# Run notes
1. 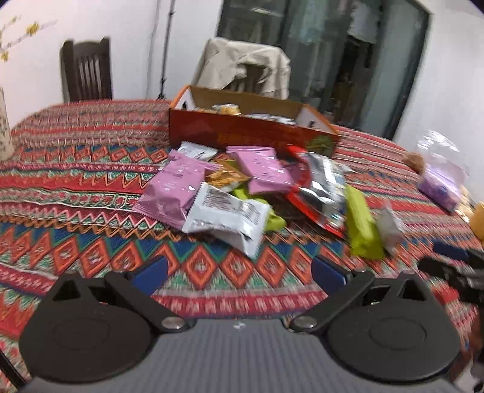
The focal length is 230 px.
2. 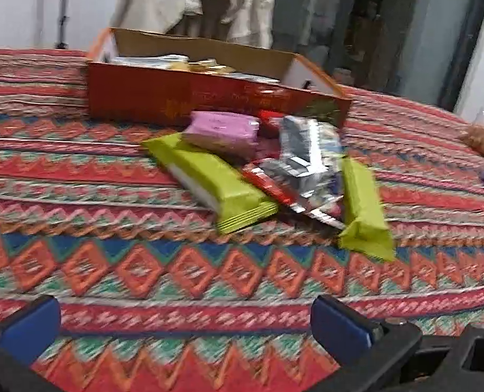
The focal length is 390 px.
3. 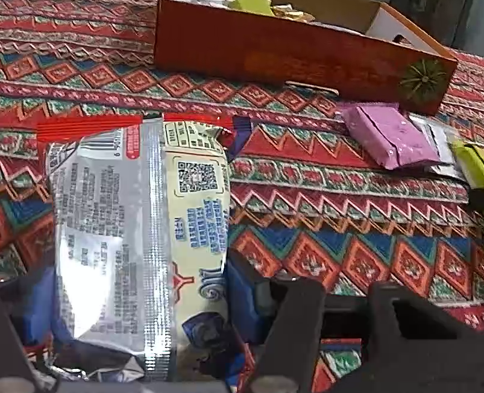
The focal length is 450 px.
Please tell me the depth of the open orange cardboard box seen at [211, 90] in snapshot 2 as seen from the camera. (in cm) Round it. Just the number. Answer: 44
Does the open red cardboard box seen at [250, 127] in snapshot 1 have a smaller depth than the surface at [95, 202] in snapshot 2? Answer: No.
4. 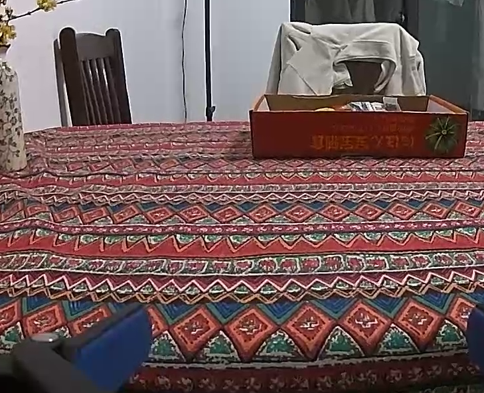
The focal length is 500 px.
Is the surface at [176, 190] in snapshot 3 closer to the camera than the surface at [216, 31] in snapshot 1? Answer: Yes.
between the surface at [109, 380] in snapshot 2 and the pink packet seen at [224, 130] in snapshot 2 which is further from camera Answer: pink packet seen at [224, 130] in snapshot 2
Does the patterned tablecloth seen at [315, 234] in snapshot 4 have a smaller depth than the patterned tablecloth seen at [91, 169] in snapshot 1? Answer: No.
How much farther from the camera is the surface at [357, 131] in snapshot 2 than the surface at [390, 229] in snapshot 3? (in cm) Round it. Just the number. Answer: 30
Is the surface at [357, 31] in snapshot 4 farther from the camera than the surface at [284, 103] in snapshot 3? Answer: Yes.
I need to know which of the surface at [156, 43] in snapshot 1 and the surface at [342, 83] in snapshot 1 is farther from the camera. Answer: surface at [342, 83] in snapshot 1
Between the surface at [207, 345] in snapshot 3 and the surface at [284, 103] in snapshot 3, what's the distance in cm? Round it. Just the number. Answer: 32
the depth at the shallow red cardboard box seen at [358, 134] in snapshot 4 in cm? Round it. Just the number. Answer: 71
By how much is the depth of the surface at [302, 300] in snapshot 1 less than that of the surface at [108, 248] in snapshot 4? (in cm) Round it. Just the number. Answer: 24
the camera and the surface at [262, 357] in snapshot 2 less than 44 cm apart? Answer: Yes.
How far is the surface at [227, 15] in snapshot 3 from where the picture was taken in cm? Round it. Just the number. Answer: 39
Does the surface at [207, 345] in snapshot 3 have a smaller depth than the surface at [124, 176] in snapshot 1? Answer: Yes.
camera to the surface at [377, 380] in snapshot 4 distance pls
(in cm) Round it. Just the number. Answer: 28
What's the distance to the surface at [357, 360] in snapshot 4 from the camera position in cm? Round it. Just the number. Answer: 29
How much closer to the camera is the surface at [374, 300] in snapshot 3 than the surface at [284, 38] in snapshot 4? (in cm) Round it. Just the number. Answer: 153
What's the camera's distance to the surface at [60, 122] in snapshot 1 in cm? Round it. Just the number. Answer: 41
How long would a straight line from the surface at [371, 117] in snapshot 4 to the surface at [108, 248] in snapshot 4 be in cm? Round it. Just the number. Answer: 44
